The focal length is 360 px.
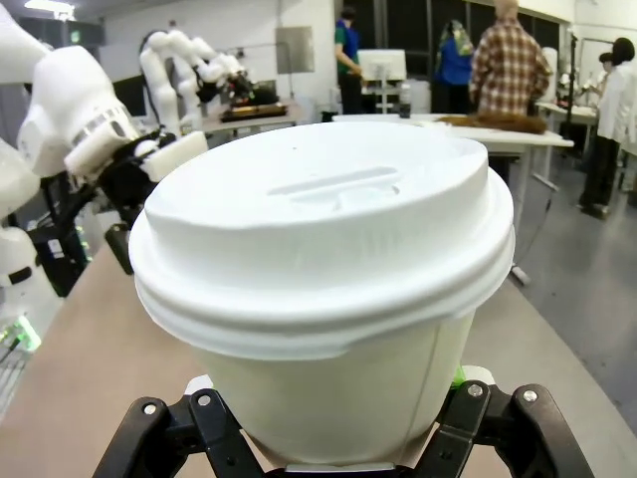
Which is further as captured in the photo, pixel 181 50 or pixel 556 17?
pixel 556 17

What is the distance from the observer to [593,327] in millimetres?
1541

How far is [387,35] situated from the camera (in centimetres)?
568.9

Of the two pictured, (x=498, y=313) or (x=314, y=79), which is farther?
(x=314, y=79)

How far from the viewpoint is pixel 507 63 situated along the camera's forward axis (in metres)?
1.836

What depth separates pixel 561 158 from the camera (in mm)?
4330

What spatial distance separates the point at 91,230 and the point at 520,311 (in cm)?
262.6

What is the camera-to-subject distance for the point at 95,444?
1.015 feet

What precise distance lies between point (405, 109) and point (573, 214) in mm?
2136

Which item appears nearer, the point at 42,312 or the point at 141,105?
the point at 42,312

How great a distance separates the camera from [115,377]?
400mm

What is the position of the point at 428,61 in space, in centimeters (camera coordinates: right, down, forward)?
(207.3, -349.7, 599.5)

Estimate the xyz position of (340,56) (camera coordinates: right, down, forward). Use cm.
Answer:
(26.2, -220.5, 379.2)

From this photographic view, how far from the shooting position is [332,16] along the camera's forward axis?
5484 millimetres

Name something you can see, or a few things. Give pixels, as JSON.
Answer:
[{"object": "cup", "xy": [328, 300]}]

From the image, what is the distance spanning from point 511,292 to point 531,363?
1.865 ft

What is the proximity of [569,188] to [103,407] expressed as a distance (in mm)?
4355

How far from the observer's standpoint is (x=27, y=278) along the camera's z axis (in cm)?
57.3
